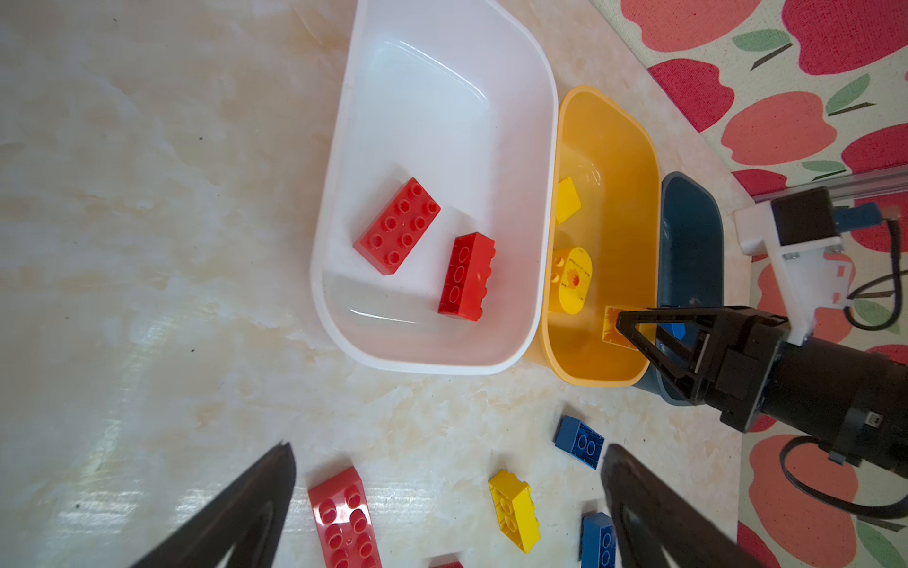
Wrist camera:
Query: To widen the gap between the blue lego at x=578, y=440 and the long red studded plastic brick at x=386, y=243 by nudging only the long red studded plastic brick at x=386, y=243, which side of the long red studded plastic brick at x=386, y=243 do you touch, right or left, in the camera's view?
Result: right
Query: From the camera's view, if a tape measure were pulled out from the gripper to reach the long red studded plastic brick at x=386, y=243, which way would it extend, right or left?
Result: left
